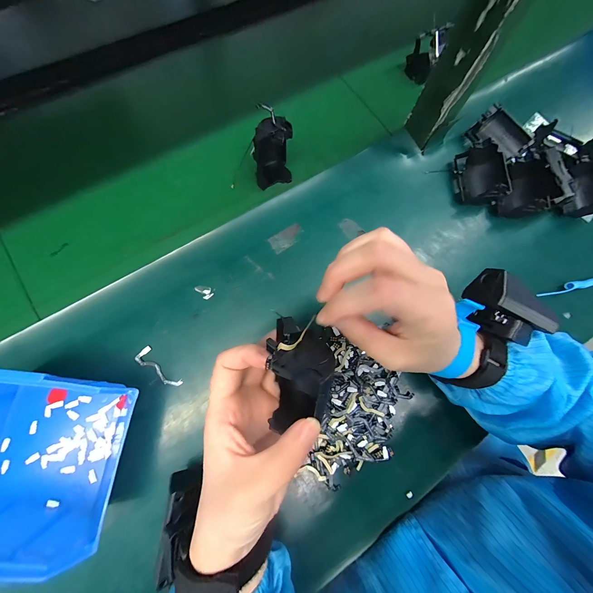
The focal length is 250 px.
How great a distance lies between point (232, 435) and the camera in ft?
0.538

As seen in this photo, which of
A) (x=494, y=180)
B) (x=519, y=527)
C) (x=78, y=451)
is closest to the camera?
(x=519, y=527)

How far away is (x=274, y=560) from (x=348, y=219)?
0.338m

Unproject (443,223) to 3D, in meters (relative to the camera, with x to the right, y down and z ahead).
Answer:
(0.191, -0.095, 0.330)

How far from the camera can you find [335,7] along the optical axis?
18.33 inches

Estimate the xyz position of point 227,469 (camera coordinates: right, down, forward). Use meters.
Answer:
(-0.043, 0.107, 0.157)

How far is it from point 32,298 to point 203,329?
7.43 inches

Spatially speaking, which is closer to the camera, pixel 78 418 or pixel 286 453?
pixel 286 453

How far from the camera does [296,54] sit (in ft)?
1.797

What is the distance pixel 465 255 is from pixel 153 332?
38.3 cm

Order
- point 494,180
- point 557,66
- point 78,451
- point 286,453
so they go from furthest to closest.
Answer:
point 557,66 → point 494,180 → point 78,451 → point 286,453

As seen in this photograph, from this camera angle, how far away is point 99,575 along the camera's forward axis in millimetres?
217

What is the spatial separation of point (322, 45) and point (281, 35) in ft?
0.311

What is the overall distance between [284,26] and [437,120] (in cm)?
44.9

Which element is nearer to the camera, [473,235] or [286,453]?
[286,453]

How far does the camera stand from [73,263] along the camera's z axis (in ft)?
0.951

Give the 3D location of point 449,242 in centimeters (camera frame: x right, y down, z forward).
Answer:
(19.6, -6.9, 32.4)

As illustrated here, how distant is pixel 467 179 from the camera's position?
344mm

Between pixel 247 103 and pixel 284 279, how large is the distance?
1.960 feet

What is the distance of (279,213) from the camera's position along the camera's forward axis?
30.6 centimetres

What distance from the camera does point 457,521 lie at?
0.206m

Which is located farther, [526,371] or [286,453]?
[526,371]

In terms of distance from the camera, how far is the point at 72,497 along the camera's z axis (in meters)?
0.229
